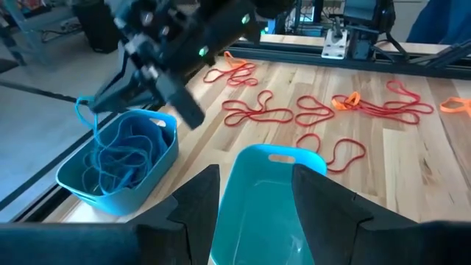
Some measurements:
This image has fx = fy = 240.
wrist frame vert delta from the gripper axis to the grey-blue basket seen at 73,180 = 0.104 m down
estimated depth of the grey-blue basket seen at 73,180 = 0.303 m
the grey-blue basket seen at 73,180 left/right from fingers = 0.220 m left
